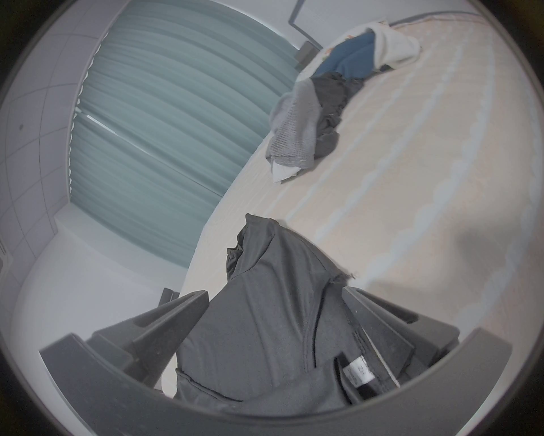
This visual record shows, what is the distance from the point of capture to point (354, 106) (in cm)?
24.2

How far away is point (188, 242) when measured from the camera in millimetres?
2045

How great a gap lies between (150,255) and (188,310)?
2883 mm

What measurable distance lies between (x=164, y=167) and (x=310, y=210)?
180.8 cm

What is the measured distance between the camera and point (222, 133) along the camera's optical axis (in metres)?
1.276

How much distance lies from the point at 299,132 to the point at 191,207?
5.882ft

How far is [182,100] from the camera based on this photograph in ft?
3.374

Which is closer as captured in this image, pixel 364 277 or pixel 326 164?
pixel 364 277

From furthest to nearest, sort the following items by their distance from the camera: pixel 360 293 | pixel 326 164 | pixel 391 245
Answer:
pixel 326 164 → pixel 391 245 → pixel 360 293

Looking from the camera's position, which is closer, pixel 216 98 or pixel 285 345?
pixel 285 345

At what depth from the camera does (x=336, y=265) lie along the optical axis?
0.457ft

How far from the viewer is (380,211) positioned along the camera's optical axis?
12.4cm

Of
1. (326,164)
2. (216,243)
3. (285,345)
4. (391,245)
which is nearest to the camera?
(391,245)

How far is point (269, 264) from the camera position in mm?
217

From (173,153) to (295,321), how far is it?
1771 millimetres

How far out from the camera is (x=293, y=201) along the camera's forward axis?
0.868 feet

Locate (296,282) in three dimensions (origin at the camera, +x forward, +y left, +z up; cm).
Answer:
(16.3, -2.9, -7.5)

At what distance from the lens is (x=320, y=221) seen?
18.7 centimetres

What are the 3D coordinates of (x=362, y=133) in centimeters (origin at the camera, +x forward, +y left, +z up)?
(19.0, -14.4, 13.4)

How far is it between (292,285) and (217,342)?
0.213m

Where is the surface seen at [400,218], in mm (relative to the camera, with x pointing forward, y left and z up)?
(105, -114, -1)

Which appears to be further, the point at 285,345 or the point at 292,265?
the point at 292,265

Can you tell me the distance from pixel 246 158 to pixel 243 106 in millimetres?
517
